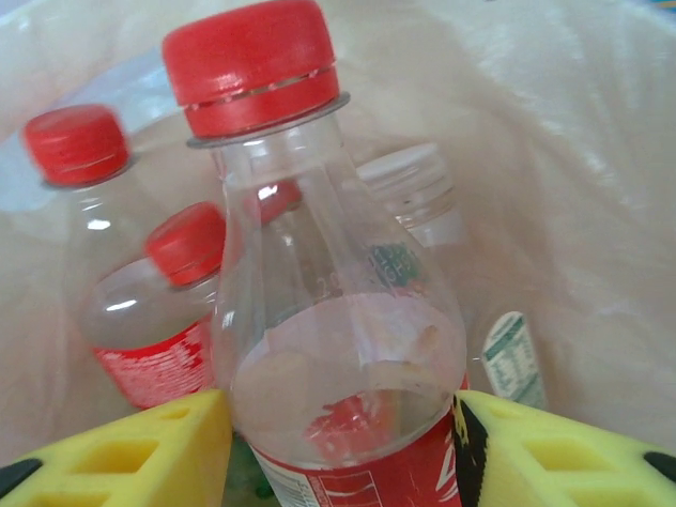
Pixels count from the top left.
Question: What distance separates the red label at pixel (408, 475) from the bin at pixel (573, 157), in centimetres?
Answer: approx. 9.5 cm

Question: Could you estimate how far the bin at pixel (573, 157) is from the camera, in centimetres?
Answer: approx. 11.8 cm

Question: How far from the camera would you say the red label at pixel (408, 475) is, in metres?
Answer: approx. 0.084 m

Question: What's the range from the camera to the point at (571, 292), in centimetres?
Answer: approx. 15.0 cm

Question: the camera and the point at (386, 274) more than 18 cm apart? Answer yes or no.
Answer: no

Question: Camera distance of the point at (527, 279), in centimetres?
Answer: approx. 16.4 cm

